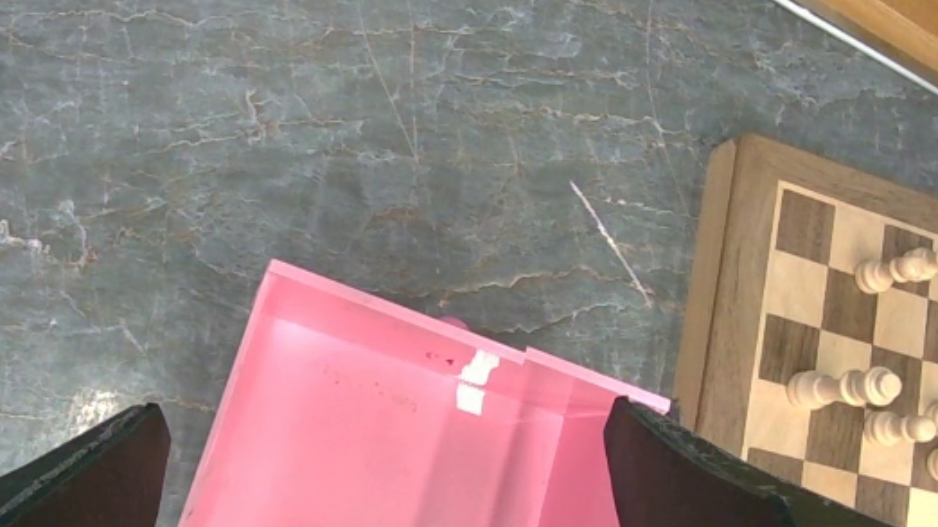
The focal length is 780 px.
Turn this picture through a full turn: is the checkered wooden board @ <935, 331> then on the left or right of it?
right
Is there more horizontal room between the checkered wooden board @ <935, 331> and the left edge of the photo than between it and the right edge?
yes
